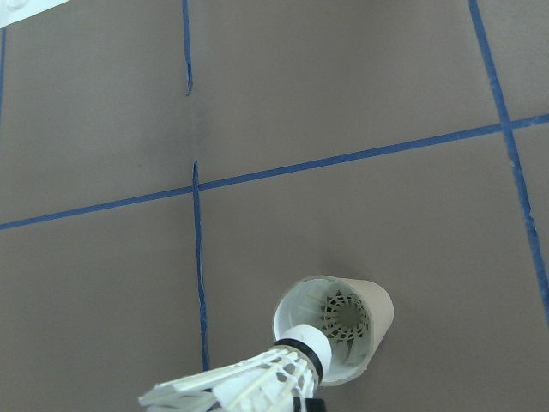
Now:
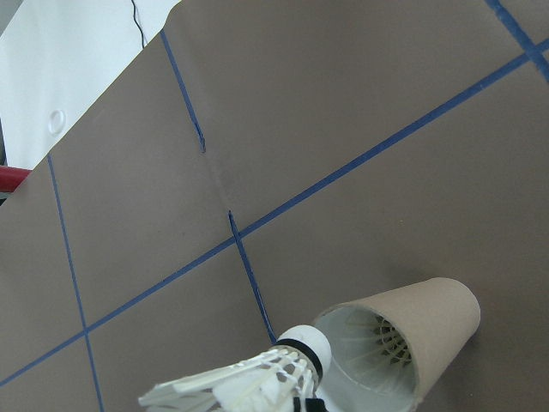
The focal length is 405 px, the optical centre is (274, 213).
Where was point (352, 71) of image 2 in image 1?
[356, 78]
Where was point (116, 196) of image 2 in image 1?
[74, 103]
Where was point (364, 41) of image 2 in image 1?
[376, 57]
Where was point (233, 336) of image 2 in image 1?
[161, 278]
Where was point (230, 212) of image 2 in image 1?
[196, 162]
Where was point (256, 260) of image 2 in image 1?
[207, 215]
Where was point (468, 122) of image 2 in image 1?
[437, 162]
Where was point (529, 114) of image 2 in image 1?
[485, 174]
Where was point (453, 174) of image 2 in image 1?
[410, 200]
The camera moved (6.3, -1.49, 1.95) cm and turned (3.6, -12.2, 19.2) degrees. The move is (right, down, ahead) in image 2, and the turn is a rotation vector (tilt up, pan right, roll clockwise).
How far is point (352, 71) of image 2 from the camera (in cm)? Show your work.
Match in image 1: (356, 78)
Lens distortion: small
Without the rotation = (356, 78) rotated by (-3.6, 12.2, -19.2) degrees = (399, 64)
Disparity in x = 399 − 352 = 47 px
Pixels from centre = 399 − 274 = 125 px
Depth = (focal length × move right − pixels from centre × move ahead) ÷ disparity = (405 × 6.3 − 125 × 1.95) ÷ 47 = (2551.5 − 243.75) ÷ 47 = 2307.75 ÷ 47 = 49.1 cm
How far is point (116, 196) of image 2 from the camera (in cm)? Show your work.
Match in image 1: (74, 103)
Lens distortion: small
Without the rotation = (74, 103) rotated by (-3.6, 12.2, -19.2) degrees = (154, 189)
Disparity in x = 154 − 116 = 38 px
Pixels from centre = 154 − 274 = -120 px
Depth = (focal length × move right − pixels from centre × move ahead) ÷ disparity = (405 × 6.3 − (-120) × 1.95) ÷ 38 = (2551.5 − (-234)) ÷ 38 = 2785.5 ÷ 38 = 73.3 cm
